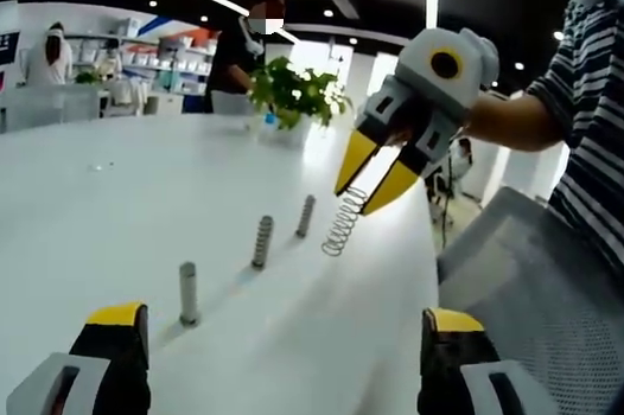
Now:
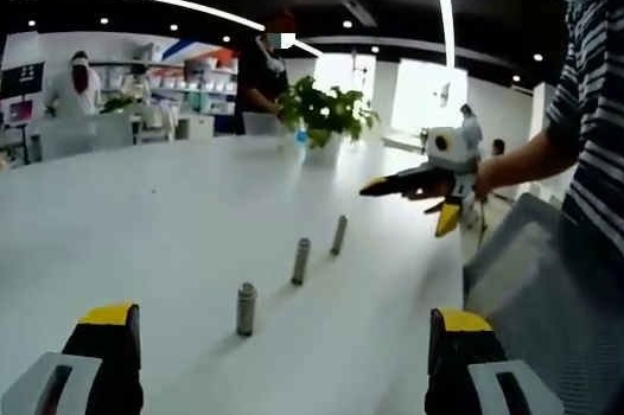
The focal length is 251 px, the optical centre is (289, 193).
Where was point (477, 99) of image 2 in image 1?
hidden
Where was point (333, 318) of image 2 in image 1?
[299, 305]
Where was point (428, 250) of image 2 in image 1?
[401, 235]
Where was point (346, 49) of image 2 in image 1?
[324, 38]
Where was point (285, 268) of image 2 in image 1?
[246, 250]
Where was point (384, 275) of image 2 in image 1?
[354, 261]
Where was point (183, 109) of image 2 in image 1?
[153, 87]
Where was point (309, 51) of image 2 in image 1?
[286, 38]
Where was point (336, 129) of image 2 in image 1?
[306, 112]
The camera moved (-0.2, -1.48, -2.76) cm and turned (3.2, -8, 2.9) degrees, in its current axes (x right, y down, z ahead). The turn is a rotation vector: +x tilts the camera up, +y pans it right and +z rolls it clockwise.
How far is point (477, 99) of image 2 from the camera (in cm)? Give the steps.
Same point in image 1: hidden, so can't triangulate
Depth: about 358.9 cm
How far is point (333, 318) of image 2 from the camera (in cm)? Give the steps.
Same point in image 1: (299, 305)
Lens distortion: too large to triangulate
Depth: about 23.5 cm
